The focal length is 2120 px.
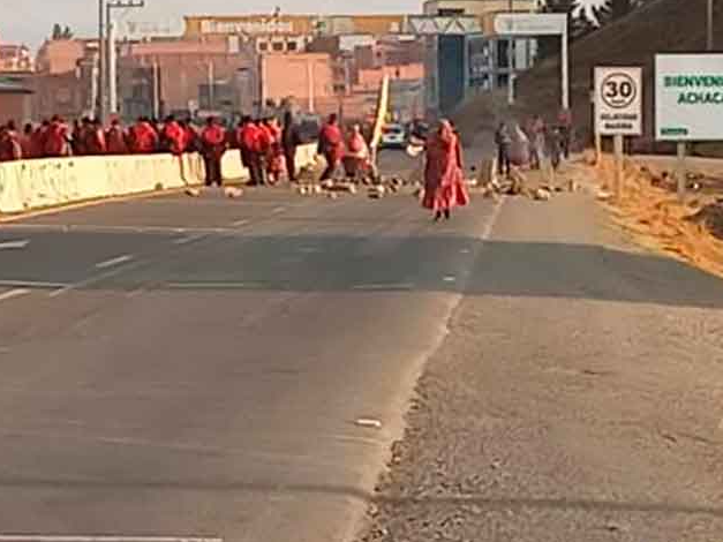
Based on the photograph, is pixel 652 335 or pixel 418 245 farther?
pixel 418 245

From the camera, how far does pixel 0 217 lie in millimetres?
36989

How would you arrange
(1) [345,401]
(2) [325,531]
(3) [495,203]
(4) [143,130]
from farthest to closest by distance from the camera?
(4) [143,130] > (3) [495,203] > (1) [345,401] > (2) [325,531]

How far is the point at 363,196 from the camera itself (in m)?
48.6

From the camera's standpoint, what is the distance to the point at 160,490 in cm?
1005

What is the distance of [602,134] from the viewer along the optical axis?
54.5 meters

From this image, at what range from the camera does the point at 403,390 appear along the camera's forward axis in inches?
555

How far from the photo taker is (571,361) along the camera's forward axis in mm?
16142

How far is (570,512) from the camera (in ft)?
31.8

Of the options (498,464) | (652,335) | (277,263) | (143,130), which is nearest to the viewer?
(498,464)

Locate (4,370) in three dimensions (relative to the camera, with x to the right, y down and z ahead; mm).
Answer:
(-2441, 681, 14523)

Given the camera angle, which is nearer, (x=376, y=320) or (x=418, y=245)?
(x=376, y=320)

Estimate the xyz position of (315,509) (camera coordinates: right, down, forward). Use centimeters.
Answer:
(-21, 109, 976)

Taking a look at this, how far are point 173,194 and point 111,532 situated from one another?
41782 millimetres

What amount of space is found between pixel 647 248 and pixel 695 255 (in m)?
1.90

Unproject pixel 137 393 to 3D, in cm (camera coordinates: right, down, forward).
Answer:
(-142, 78, 1347)

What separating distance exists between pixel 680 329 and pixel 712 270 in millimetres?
10804

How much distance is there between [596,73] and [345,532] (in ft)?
143

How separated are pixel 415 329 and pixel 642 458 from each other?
6.71 meters

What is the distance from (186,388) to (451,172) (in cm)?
2420

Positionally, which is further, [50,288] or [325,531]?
[50,288]

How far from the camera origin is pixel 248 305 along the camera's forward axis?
65.6 ft

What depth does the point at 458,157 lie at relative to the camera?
38247 mm
